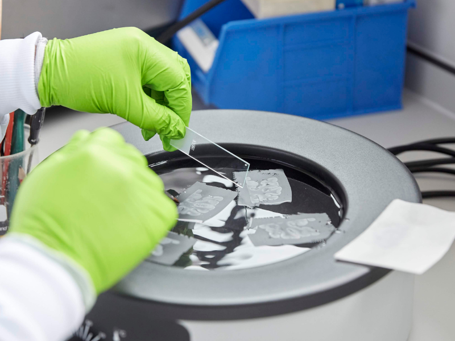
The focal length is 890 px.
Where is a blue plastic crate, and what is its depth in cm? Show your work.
Pixel: (301, 57)
Endpoints: (174, 47), (404, 65)
Size in pixels = √((404 − 174)² + (65 − 47)²) = 231 px
Actual size ≈ 25.3 cm
Depth = focal length × actual size / size in pixels = 890 × 25.3 / 231 = 97.5 cm
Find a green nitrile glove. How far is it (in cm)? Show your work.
Pixel: (95, 205)
Endpoints: (27, 178), (164, 233)
Size in pixels = √((164 − 27)² + (233 − 178)²) = 148 px
Actual size ≈ 9.5 cm
Depth = focal length × actual size / size in pixels = 890 × 9.5 / 148 = 57.1 cm
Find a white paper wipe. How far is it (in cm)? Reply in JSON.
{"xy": [406, 237], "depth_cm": 62.2}
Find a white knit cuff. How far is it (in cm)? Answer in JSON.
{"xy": [35, 286], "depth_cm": 52.1}
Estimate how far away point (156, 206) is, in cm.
59.6
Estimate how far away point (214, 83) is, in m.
0.966
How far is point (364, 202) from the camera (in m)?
0.671
